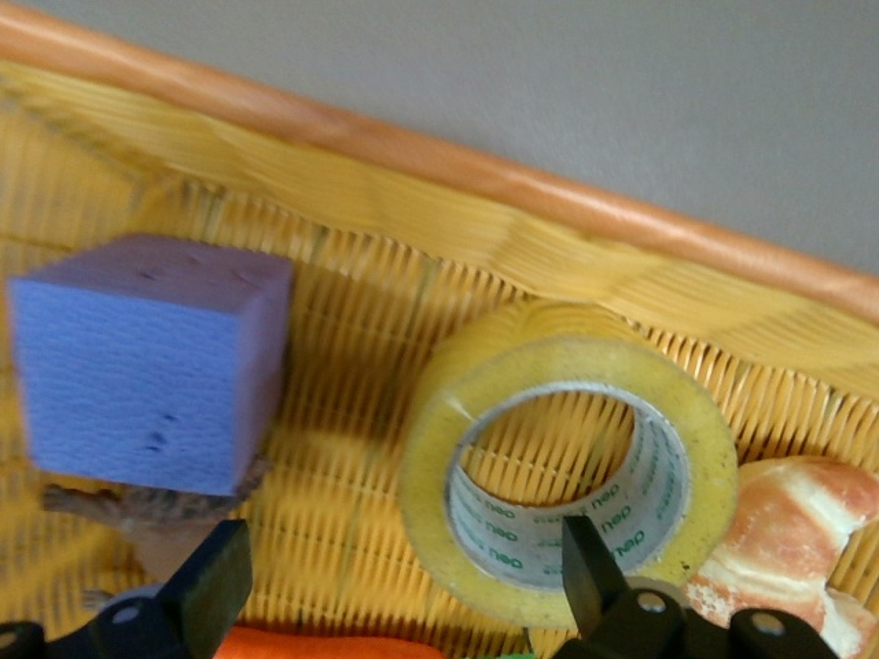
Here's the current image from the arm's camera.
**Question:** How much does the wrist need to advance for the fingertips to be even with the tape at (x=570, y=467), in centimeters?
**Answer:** 5.5

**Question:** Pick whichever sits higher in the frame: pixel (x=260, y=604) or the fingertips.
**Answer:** the fingertips

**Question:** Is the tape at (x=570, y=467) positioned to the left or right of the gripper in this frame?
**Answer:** right

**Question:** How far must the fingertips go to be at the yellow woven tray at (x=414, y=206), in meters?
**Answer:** 0.096

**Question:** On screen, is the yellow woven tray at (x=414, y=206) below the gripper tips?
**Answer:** no

